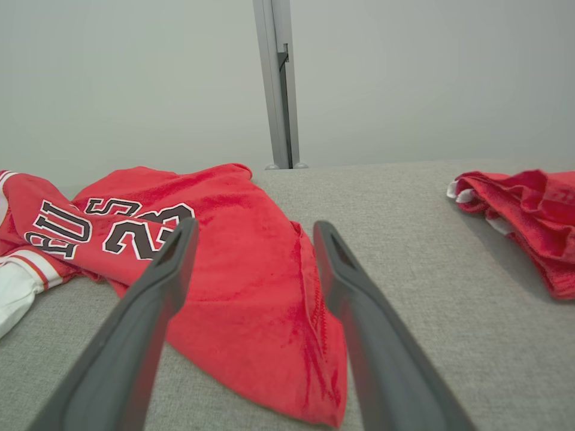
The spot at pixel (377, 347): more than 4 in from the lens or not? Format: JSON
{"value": false}
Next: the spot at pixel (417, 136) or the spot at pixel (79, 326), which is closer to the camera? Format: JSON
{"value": "spot at pixel (79, 326)"}
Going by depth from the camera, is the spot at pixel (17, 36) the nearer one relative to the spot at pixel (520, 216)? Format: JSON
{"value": false}
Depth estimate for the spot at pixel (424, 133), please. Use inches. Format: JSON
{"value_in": 25.8}
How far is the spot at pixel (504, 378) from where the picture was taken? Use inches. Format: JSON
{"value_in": 6.4}
